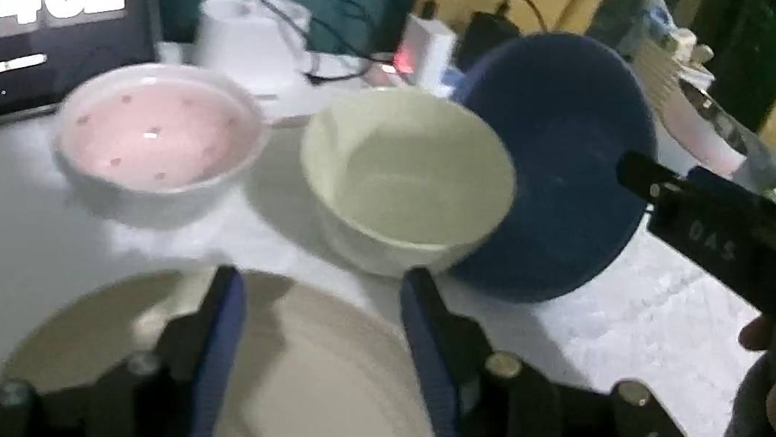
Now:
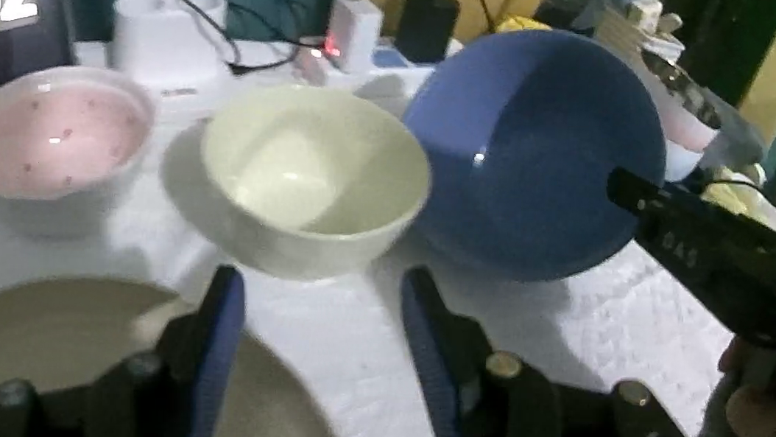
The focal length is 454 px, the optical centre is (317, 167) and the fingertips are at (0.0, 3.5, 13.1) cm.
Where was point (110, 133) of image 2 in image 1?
[205, 133]
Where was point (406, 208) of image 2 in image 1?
[491, 218]
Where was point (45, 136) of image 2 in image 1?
[138, 131]
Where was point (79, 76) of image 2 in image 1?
[176, 74]
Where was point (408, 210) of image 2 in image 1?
[492, 220]
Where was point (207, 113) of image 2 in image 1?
[291, 119]
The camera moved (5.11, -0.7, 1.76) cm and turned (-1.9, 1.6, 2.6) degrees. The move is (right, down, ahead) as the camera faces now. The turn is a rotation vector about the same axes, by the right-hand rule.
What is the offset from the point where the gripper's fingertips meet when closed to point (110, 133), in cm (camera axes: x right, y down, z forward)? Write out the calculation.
In image 1: (205, 133)
Lens distortion: too large to triangulate
Depth by eye: about 27.6 cm
Right of the camera: about -13.7 cm
Down from the camera: about -2.2 cm
From the fingertips = (right, down, depth) - fingertips = (-13.7, -2.2, 27.6) - (0.0, 3.5, 13.1) = (-13.7, -5.7, 14.5) cm
Would closing now pinch that exact spot? no
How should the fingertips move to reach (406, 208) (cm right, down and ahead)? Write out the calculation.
In image 1: (491, 218)
Lens distortion: too large to triangulate
Depth by eye: about 23.4 cm
Right of the camera = (x - centre x) * depth / focal length = (406 - 317) * 23.4 / 454 = 4.6 cm
Down from the camera = (y - centre y) * depth / focal length = (208 - 167) * 23.4 / 454 = 2.1 cm
From the fingertips = (right, down, depth) - fingertips = (4.6, 2.1, 23.4) - (0.0, 3.5, 13.1) = (4.6, -1.4, 10.3) cm
Would closing now pinch that exact spot? no
